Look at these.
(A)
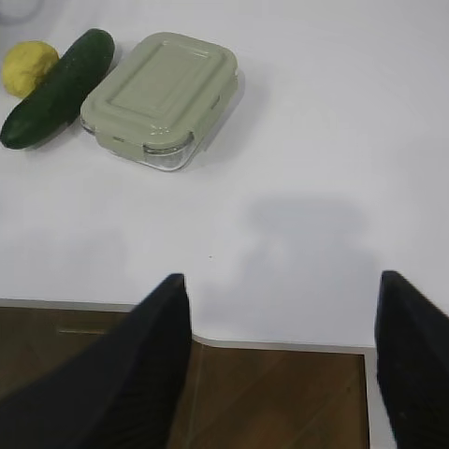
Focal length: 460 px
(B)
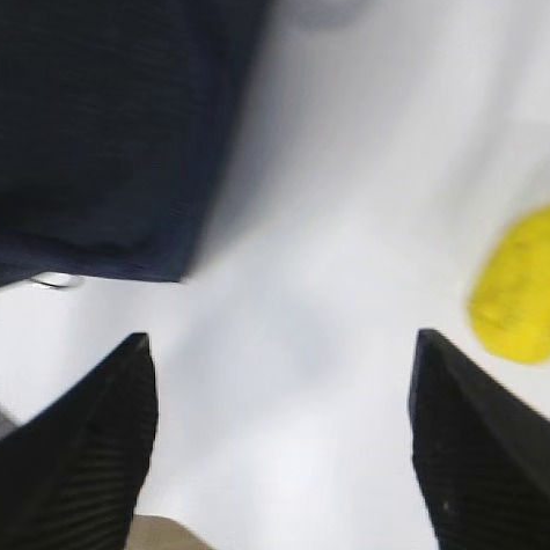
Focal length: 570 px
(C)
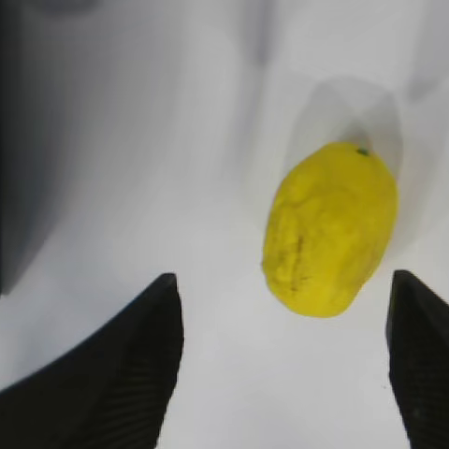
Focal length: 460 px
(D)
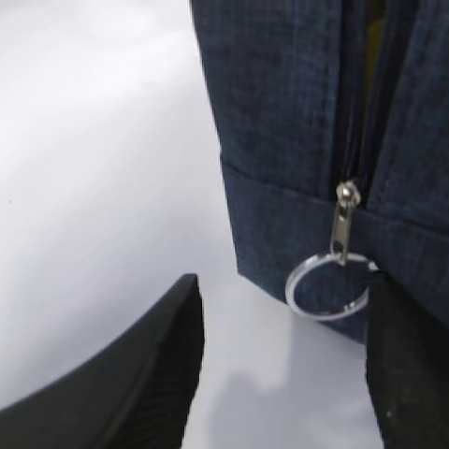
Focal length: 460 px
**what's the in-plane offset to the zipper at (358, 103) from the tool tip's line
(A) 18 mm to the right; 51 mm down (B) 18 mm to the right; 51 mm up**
B

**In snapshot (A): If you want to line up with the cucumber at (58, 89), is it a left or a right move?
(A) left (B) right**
A

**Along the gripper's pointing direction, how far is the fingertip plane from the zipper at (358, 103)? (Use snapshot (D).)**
7 mm

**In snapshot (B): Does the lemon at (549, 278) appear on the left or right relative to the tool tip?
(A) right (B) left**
A

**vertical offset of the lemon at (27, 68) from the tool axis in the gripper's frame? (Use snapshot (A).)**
10 mm up

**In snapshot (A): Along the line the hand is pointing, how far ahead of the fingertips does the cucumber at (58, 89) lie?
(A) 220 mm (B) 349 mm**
B

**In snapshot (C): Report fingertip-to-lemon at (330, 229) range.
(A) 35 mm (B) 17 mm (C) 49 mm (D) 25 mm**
C

